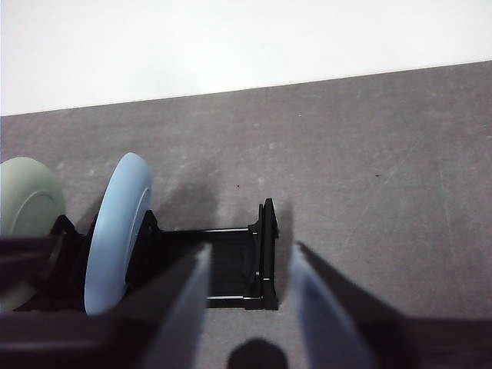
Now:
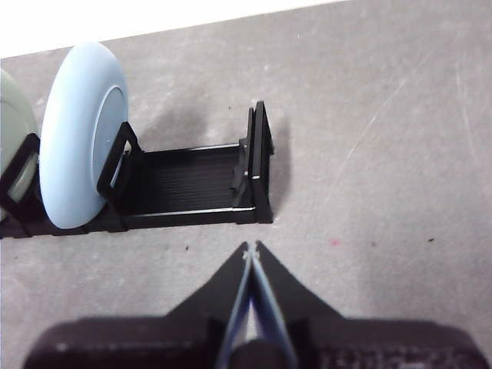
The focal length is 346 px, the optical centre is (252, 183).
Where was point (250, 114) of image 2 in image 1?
[260, 210]
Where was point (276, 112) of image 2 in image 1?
[280, 194]
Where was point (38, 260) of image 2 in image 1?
hidden
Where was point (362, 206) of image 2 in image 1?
hidden
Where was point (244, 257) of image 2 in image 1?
on the gripper
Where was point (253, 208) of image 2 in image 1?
[261, 298]
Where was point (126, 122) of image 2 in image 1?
[149, 210]
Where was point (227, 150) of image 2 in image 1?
[238, 233]
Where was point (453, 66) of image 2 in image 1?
[437, 158]
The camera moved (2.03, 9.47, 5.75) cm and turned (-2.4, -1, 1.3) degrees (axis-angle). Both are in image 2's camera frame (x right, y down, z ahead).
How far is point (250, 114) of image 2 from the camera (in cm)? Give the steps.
In image 1: (260, 210)
Lens distortion: small
Without the rotation = (260, 210) rotated by (2.4, 1, -1.3) degrees = (266, 195)
Parallax in y = 195 - 114 = 81 px
Pixels from centre = 195 - 183 = 12 px
Depth = (focal length · move down - pixels from centre · move ahead) / parallax = (346 · 9.47 - 12 · 5.75) / 81 = (3276.62 - 69) / 81 = 3207.62 / 81 = 39.6 cm
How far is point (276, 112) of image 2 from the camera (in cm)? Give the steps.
In image 1: (280, 194)
Lens distortion: small
Without the rotation = (280, 194) rotated by (2.4, 1, -1.3) degrees = (286, 179)
Parallax in y = 179 - 112 = 67 px
Pixels from centre = 179 - 183 = -4 px
Depth = (focal length · move down - pixels from centre · move ahead) / parallax = (346 · 9.47 - (-4) · 5.75) / 67 = (3276.62 - (-23)) / 67 = 3299.62 / 67 = 49.2 cm
